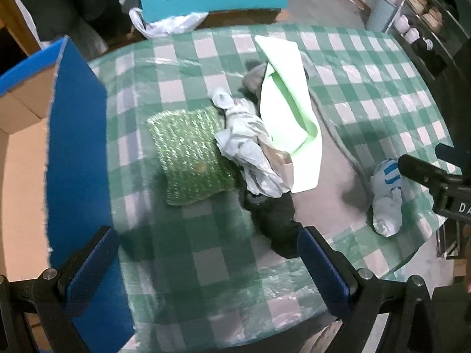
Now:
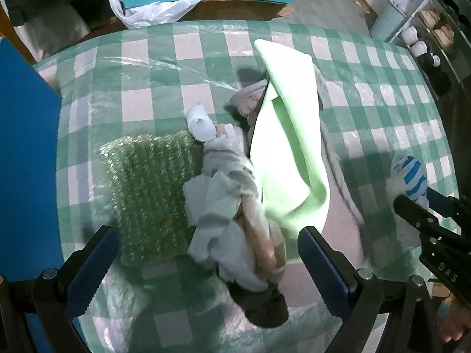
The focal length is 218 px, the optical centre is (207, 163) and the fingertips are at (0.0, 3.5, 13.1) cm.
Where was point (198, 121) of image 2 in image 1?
[220, 96]
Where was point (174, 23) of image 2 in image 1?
[192, 31]
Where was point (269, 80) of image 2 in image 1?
[267, 62]
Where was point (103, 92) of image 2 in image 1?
[144, 83]
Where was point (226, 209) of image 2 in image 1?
[249, 147]
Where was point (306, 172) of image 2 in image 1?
[302, 119]
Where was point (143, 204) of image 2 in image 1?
[184, 155]
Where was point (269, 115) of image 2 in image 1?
[270, 85]
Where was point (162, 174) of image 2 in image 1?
[196, 134]
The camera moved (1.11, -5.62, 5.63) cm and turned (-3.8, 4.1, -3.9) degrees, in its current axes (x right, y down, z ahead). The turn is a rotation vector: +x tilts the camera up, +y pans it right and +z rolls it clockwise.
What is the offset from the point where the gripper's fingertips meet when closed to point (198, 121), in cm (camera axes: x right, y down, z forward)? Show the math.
In image 1: (220, 96)
Lens distortion: small
With the camera's turn undone = (220, 96) rotated by (3.8, -4.1, 3.9) degrees = (210, 81)
Shift in y = 81 - 121 = -40 px
Pixels from centre = 81 - 163 = -82 px
Depth = (focal length * move down - pixels from centre * move ahead) / shift = (218 * (-5.62) - (-82) * 5.63) / (-40) = (-1225.16 - (-461.66)) / (-40) = -763.5 / (-40) = 19.1 cm
Right of the camera = (x - centre x) * depth / focal length = (198 - 207) * 19.1 / 218 = -0.8 cm
Down from the camera = (y - centre y) * depth / focal length = (121 - 163) * 19.1 / 218 = -3.7 cm
Offset = (right, down, depth) - fingertips = (-0.8, -3.7, 19.1) - (0.0, 3.5, 13.1) = (-0.8, -7.2, 6.0) cm
Would closing now pinch that exact spot? no
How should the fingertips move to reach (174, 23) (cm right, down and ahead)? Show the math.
In image 1: (192, 31)
Lens distortion: too large to triangulate
Depth ~ 21.8 cm
Right of the camera ~ -3.8 cm
Down from the camera ~ -16.7 cm
Offset = (right, down, depth) - fingertips = (-3.8, -16.7, 21.8) - (0.0, 3.5, 13.1) = (-3.8, -20.2, 8.7) cm
Would closing now pinch that exact spot? no
